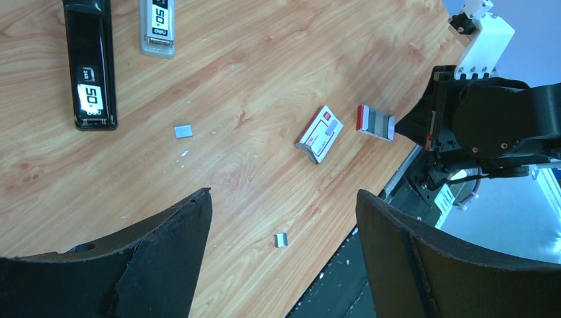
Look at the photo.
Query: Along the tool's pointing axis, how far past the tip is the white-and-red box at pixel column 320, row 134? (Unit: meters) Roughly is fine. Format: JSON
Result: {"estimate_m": 0.17}
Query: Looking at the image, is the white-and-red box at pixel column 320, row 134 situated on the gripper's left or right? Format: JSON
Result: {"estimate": "right"}
